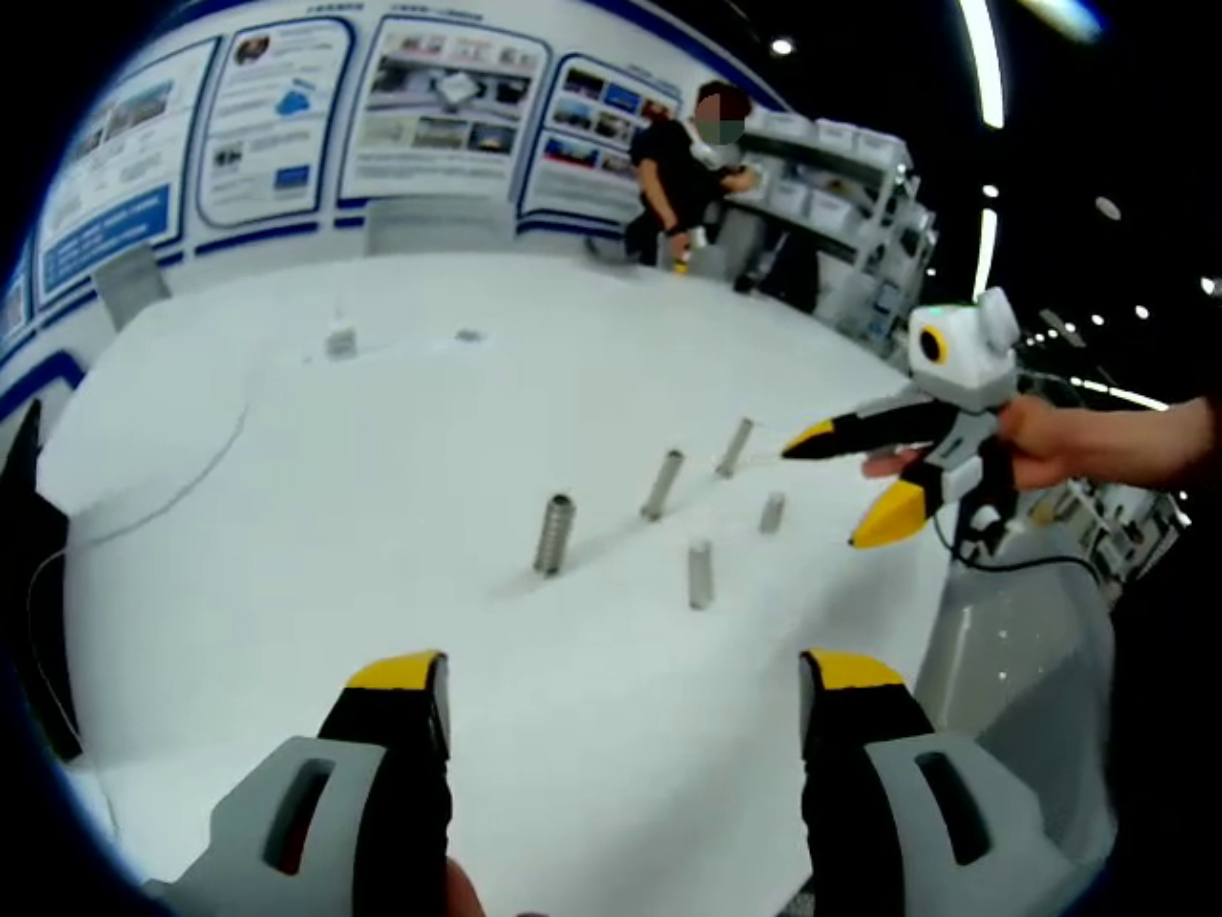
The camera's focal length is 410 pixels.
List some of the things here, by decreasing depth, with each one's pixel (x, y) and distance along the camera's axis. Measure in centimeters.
1. white storage box: [791, 199], 205.3 cm
2. white storage box: [827, 213], 191.0 cm
3. grey chair: [424, 222], 79.7 cm
4. metal spring: [653, 507], 29.6 cm
5. metal spring: [699, 558], 27.7 cm
6. metal spring: [558, 522], 21.1 cm

